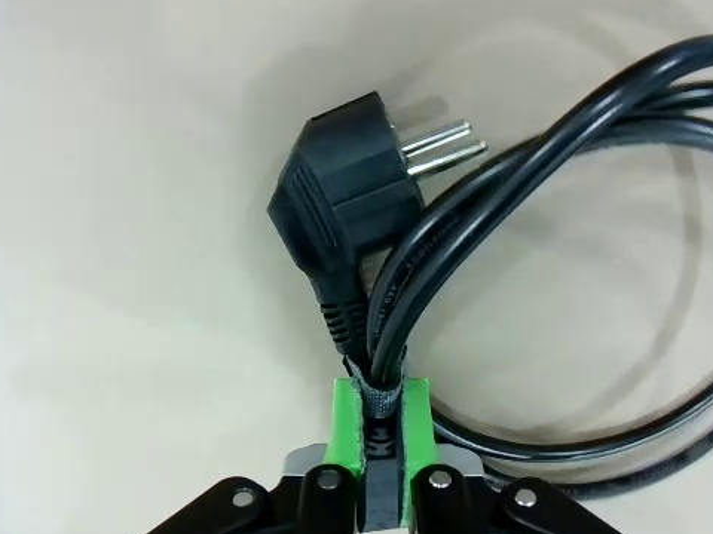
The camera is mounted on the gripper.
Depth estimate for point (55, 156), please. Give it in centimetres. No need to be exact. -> about 14 cm
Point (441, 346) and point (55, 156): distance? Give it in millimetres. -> about 133 mm
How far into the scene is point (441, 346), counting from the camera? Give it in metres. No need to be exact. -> about 0.16 m
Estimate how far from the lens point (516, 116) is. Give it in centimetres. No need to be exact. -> about 14 cm
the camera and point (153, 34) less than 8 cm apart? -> no
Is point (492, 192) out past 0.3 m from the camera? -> no
